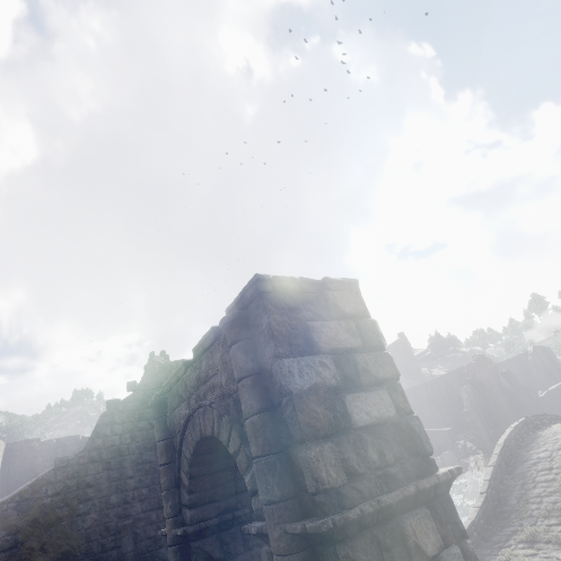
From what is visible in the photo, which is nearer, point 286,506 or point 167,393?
point 286,506

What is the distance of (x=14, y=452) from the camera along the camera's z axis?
87.6 feet

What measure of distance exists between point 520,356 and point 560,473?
4299 cm

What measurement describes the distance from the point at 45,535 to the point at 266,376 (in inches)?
458

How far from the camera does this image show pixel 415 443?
6.26 meters

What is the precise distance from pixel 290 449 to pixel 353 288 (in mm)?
3514

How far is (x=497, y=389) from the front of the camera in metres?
38.7

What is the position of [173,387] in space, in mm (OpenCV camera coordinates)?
(-3085, 3149, 9970)

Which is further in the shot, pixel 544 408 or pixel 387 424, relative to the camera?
pixel 544 408

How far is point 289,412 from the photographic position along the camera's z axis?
543 cm

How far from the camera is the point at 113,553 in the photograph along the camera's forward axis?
468 inches

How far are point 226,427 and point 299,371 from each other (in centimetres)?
253

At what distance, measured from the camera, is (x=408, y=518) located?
5329 mm

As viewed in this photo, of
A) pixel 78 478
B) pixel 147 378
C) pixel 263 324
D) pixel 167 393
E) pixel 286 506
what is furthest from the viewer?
pixel 147 378

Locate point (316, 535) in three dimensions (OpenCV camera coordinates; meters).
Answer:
(0.45, 3.39, 4.72)

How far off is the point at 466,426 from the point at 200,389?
47577 mm

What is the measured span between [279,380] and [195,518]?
5.71 meters

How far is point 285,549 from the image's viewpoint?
4.98 m

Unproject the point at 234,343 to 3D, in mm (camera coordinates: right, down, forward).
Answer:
(-866, 1210, 6464)

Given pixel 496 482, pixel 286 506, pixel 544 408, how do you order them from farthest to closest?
pixel 544 408 → pixel 496 482 → pixel 286 506

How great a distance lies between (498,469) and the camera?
50.4 ft

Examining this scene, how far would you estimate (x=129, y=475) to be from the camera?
13.3m

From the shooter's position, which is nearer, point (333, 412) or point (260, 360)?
point (333, 412)
